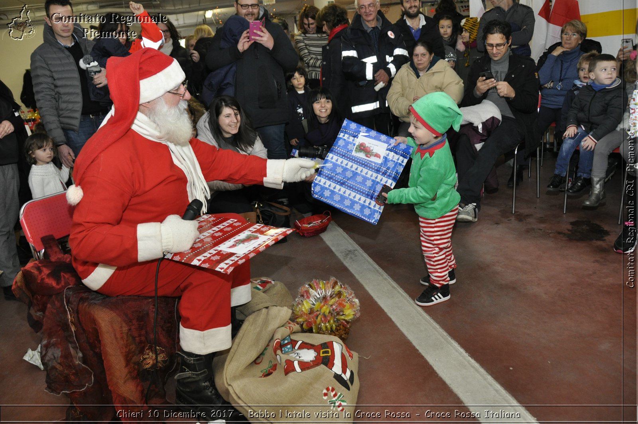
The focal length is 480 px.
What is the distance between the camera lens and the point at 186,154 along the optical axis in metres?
2.64

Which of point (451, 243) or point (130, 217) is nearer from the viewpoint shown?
point (130, 217)

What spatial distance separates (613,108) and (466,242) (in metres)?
1.88

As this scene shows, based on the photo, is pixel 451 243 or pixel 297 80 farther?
pixel 297 80

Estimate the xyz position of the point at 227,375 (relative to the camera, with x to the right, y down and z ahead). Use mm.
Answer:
(-459, 821, 2434)

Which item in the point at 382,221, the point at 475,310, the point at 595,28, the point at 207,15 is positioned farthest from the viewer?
the point at 207,15

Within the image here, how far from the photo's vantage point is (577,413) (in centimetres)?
218

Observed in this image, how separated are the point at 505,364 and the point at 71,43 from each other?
4.45 meters

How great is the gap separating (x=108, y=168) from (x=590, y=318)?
9.18 feet

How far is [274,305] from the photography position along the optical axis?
116 inches

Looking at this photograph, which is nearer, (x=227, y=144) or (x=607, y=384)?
(x=607, y=384)

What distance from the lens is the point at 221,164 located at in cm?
295

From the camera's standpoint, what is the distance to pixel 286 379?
237 centimetres

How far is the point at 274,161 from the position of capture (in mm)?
2998

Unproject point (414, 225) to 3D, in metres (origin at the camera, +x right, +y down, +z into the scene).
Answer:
(0.94, 0.13, 4.71)

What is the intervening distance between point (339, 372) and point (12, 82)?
35.3 feet

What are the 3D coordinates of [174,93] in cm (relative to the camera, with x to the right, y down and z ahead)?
(-75, -61, 250)

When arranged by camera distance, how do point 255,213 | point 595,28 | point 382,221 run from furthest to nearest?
point 595,28 → point 382,221 → point 255,213

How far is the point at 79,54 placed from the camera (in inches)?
177

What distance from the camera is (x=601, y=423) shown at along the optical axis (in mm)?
2117

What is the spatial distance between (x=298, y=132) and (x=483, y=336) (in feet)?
11.5

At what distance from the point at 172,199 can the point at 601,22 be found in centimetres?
561

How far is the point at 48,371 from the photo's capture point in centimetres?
250
